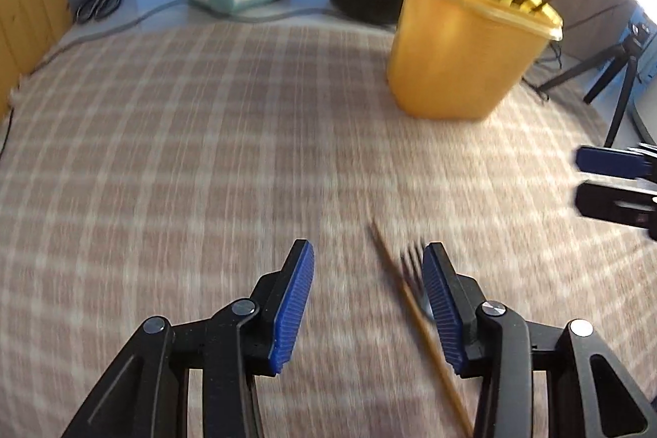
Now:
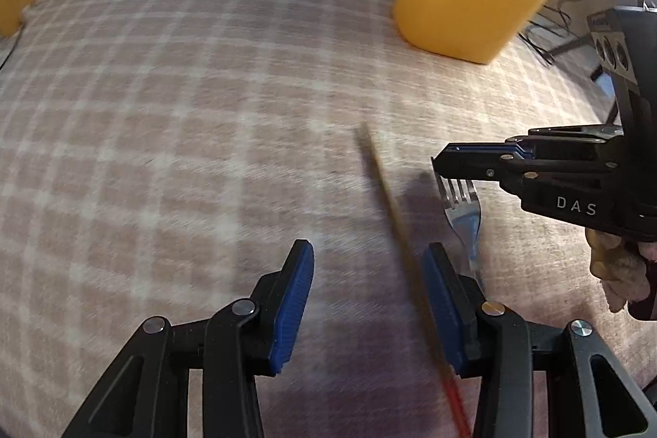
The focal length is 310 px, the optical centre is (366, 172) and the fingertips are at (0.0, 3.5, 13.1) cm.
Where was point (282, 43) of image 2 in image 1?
[281, 134]
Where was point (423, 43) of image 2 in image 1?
[420, 110]
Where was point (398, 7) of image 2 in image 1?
[393, 74]
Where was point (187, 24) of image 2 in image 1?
[182, 116]
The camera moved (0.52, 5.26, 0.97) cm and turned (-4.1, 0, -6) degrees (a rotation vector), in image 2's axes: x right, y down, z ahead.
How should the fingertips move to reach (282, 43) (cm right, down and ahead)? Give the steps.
Match in image 1: (281, 134)
Lens distortion: too large to triangulate
Depth by eye ≈ 24.0 cm
Right of the camera ≈ -7.1 cm
Down from the camera ≈ -11.0 cm
From the fingertips = (right, down, depth) - fingertips = (-7.1, -11.0, 24.0) - (0.0, 3.5, 13.1) = (-7.1, -14.5, 10.9) cm
Between the fingers? no
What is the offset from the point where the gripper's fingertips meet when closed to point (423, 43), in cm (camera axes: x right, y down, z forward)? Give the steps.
Match in image 1: (420, 110)
Lens distortion: too large to triangulate
Depth by eye ≈ 28.3 cm
Right of the camera ≈ 5.6 cm
Down from the camera ≈ -12.7 cm
From the fingertips = (right, down, depth) - fingertips = (5.6, -12.7, 28.3) - (0.0, 3.5, 13.1) = (5.6, -16.2, 15.2) cm
Between the fingers? no
